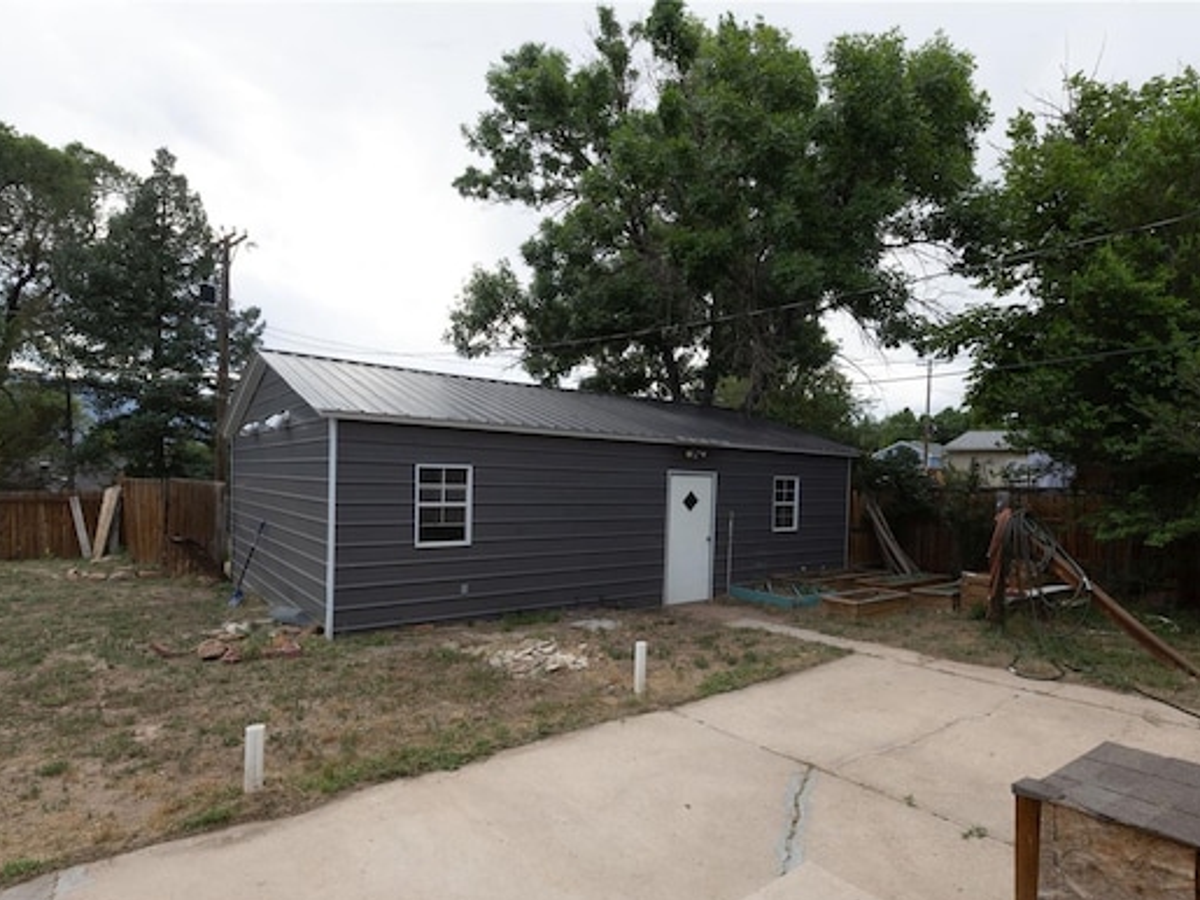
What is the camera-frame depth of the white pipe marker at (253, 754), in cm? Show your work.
Opposite edges: (256, 723), (252, 793)
Physical size parallel to the image plane ~ 39.1 cm
Size in the image = sqrt((256 - 252)**2 + (793 - 723)**2) = 70 px
Focal length ~ 690 px
Distance from the camera = focal length * physical size / size in the image = 690 * 39.1 / 70 = 385.4 cm
